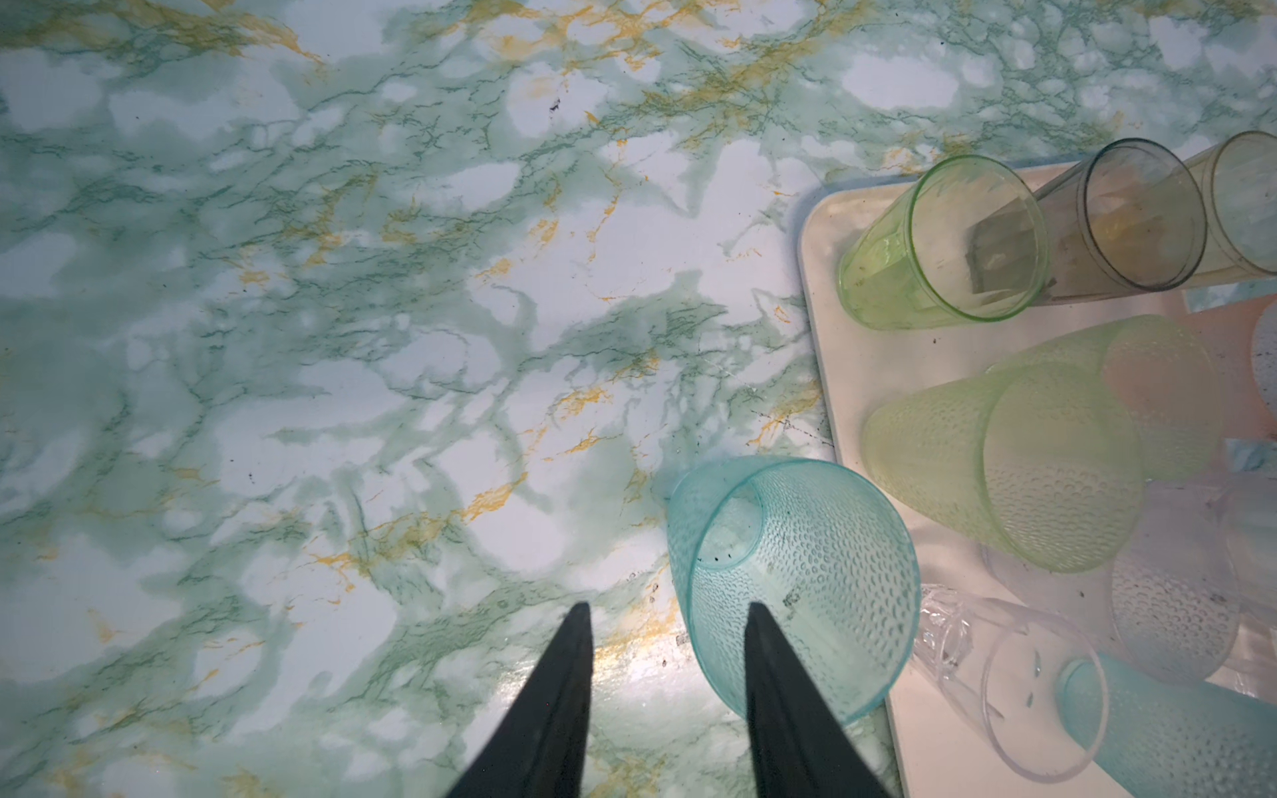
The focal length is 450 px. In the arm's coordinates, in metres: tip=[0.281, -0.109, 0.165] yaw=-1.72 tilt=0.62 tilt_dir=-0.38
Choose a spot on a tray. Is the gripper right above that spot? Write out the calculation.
Tray: at (875, 367)
Spot straight below the gripper: (615, 508)
Offset right in the picture ≈ 0.157 m
Offset up in the picture ≈ 0.075 m
Picture right, in the arm's axes = (cos(yaw), sin(yaw)) = (cos(-1.72), sin(-1.72)) = (-0.149, -0.989)
Picture up, in the arm's axes = (-sin(yaw), cos(yaw)) = (0.989, -0.149)
Move = offset right × picture right + offset up × picture up = 0.157 × (-0.149, -0.989) + 0.075 × (0.989, -0.149) = (0.051, -0.166) m
New position = tip + move = (0.281, -0.109) + (0.051, -0.166) = (0.332, -0.275) m
Length of the move = √(0.051² + (-0.166)²) = 0.174 m
Lined up (within 0.02 m)? 0.174 ≥ 0.02, so no
